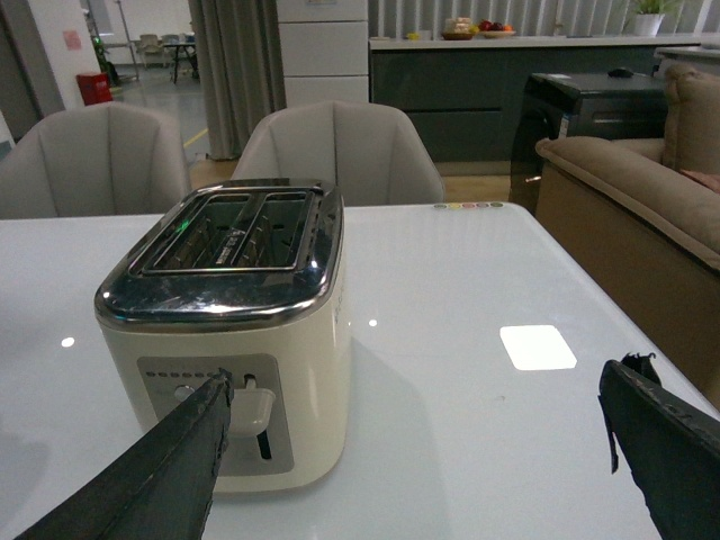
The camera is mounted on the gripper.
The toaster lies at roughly 26.9 cm from the camera.
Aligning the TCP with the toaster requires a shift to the left.
